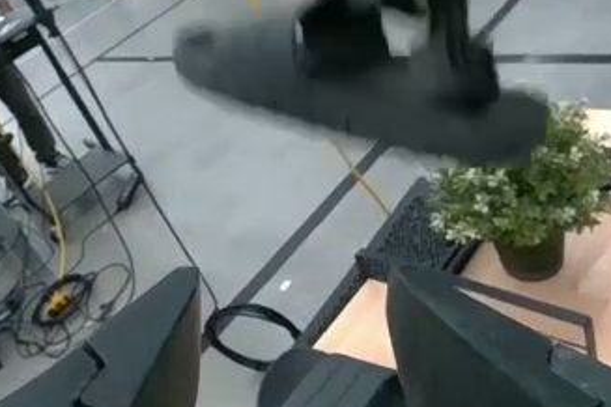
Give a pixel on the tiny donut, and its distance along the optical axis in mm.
Tiny donut not found
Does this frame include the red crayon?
No
Give a pixel on a slide, and its distance along the optical axis in mm.
361,92, 324 millimeters
